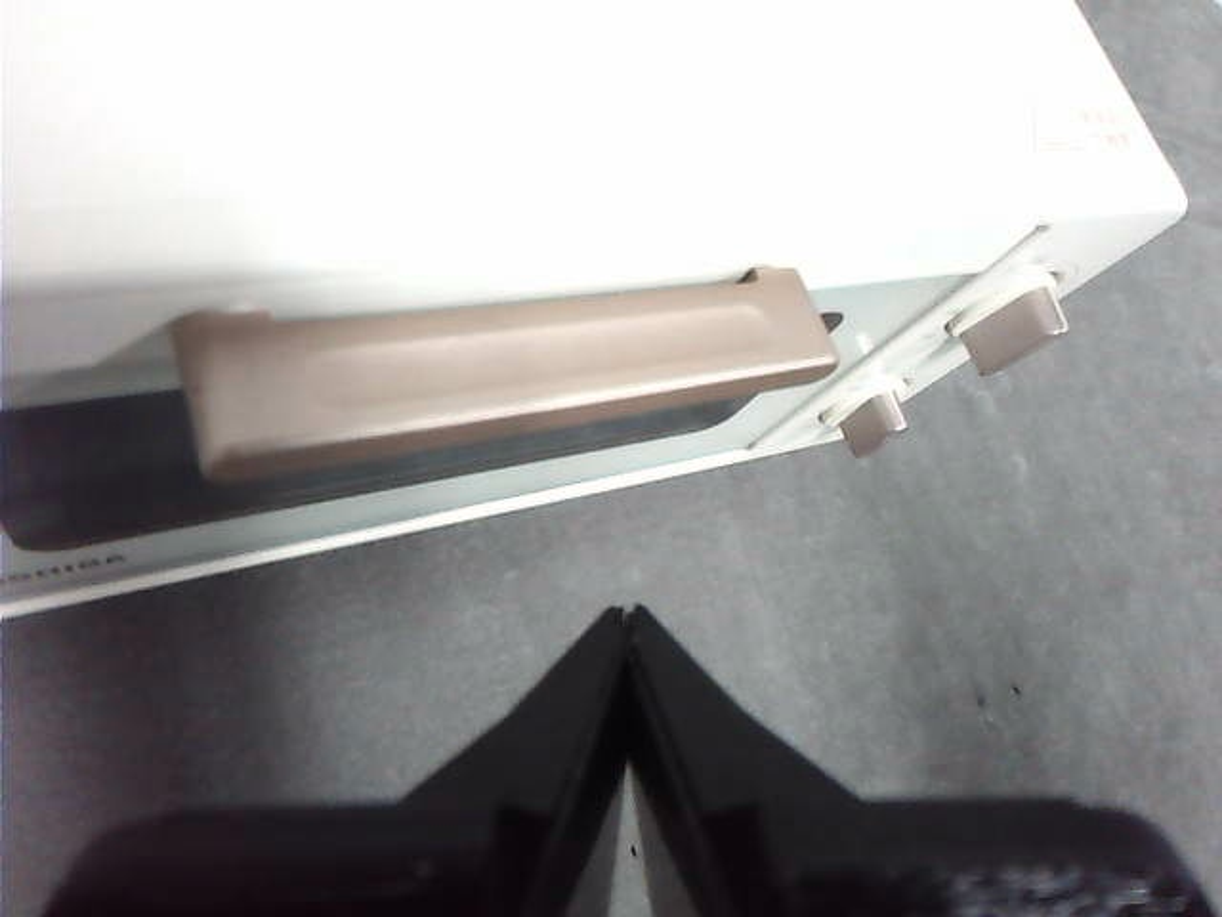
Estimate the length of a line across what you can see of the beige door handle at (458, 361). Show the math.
Real size ≈ 13.5 cm
Opposite edges: (189, 401), (815, 309)
Size in pixels = √((815 - 189)² + (401 - 309)²) = 633 px
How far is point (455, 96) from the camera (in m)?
0.173
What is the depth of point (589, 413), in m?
0.179
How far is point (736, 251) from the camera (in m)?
0.196
